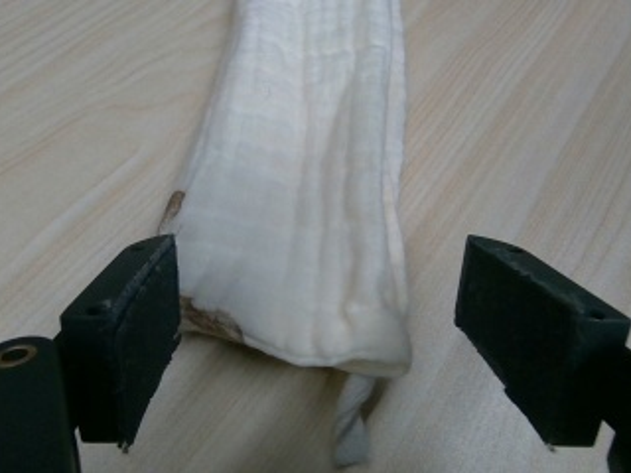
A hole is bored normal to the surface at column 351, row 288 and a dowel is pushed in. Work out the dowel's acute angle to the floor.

74°.

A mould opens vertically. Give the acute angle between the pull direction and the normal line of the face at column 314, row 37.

6°.

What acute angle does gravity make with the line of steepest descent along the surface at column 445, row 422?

90°.

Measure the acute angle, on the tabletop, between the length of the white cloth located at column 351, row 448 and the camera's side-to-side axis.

80°.

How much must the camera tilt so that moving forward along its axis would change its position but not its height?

62°.

